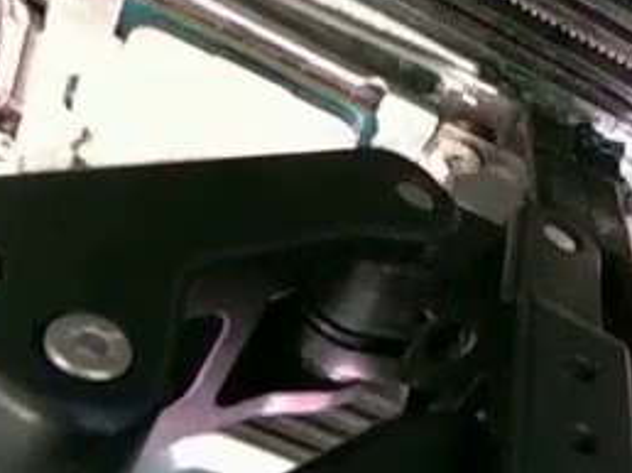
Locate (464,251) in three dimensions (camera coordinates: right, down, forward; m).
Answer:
(0.017, 0.002, 0.113)

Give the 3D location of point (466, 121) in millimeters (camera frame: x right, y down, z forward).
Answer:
(24, -18, 154)

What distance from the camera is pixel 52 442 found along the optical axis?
0.071 m

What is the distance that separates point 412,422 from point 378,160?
1.52 inches

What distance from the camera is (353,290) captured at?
0.106m

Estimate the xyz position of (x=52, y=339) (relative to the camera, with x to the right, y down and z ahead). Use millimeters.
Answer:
(-19, 8, 76)

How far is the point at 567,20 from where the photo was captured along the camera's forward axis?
0.444 feet

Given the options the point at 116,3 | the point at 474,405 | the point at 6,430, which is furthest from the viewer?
the point at 116,3

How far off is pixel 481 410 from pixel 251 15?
81mm

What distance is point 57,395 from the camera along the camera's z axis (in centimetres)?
7.1

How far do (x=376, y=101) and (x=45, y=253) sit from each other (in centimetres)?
8.0

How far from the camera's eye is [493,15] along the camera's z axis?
0.139 m

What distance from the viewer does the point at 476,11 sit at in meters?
0.139

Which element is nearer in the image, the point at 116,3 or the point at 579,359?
the point at 579,359

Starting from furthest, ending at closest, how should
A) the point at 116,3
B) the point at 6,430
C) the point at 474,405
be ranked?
the point at 116,3
the point at 474,405
the point at 6,430

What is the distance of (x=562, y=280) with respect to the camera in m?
0.106

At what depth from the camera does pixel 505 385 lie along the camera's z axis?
0.277 ft

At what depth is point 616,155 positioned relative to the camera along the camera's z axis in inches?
5.82

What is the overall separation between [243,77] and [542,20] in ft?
0.153

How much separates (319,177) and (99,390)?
42 mm

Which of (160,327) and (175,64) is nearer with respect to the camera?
(160,327)

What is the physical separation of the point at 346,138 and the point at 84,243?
0.253ft

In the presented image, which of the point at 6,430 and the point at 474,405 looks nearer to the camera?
the point at 6,430
